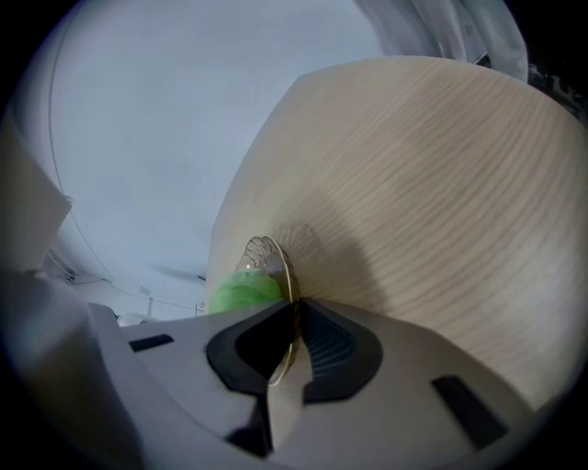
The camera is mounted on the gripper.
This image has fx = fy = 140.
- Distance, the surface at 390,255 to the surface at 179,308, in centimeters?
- ~288.0 centimeters
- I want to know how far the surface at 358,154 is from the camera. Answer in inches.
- That's 4.2 inches.
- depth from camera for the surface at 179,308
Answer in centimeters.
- Estimated at 173.2 centimeters.
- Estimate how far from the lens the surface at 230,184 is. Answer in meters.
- Looks like 0.714 meters.
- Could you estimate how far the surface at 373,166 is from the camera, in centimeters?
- About 9.4 centimeters.
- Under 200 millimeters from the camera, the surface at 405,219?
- yes
